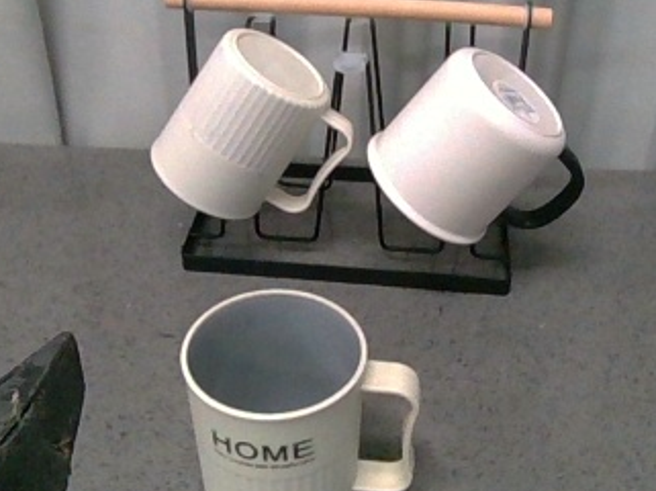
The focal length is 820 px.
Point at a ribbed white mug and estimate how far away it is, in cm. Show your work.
Position in the image: (242, 127)
Edge pixels: (204, 214), (308, 62)
Span in pixels = √((308 - 204)² + (214 - 62)²) = 184 px
Real span ≈ 11.6 cm
Depth = focal length × real span / span in pixels = 820 × 11.6 / 184 = 51.7 cm
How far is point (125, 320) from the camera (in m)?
0.517
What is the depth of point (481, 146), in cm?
45.6
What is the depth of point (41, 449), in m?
0.086
